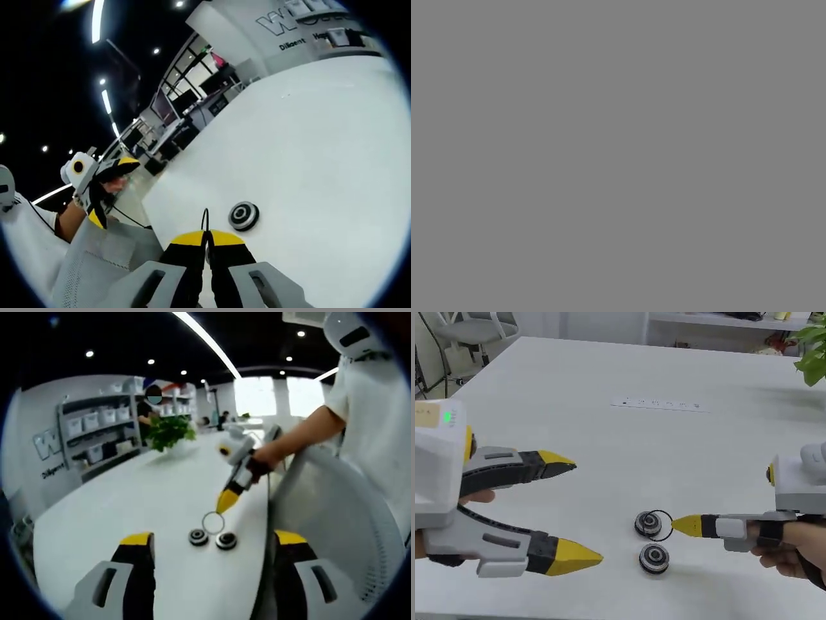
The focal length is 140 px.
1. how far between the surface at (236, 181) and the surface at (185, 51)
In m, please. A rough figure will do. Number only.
4.11
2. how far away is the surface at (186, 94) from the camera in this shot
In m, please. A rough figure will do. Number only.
2.56
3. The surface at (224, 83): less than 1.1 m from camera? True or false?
False
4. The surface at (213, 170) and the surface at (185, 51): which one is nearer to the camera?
surface at (213, 170)
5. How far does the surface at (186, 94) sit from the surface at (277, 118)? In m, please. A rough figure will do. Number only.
2.67
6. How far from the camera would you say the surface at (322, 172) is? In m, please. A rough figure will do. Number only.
0.14
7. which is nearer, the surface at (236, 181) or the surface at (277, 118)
surface at (236, 181)
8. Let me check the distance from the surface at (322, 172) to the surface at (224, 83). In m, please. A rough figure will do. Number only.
2.72
